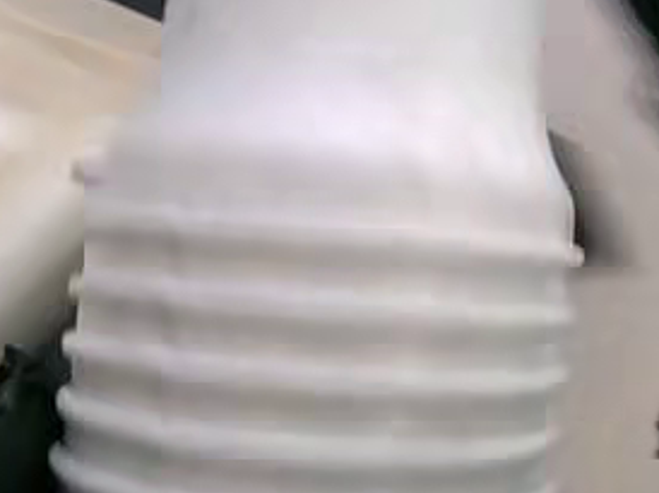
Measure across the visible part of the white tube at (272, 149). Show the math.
Physical size ≈ 3.7 cm
Edges: (119, 135), (553, 176)
Size in pixels = √((553 - 119)² + (176 - 135)²) = 436 px
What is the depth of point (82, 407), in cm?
8.0
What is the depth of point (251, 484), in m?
0.073
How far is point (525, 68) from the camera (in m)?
0.087
